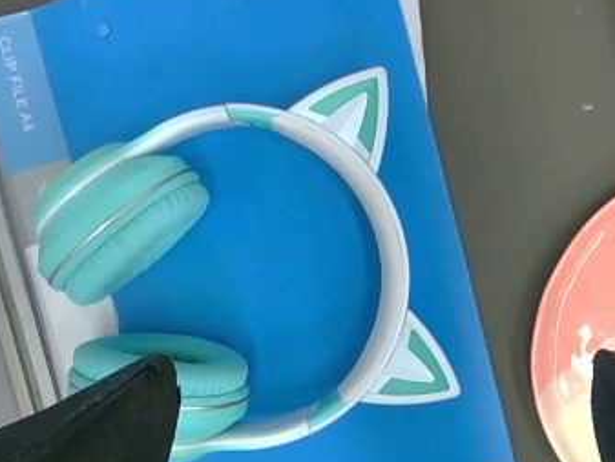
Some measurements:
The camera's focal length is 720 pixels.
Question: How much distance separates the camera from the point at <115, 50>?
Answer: 41.0 cm

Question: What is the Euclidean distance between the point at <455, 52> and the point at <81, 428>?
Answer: 31.7 cm

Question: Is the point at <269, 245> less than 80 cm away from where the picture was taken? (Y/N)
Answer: Y

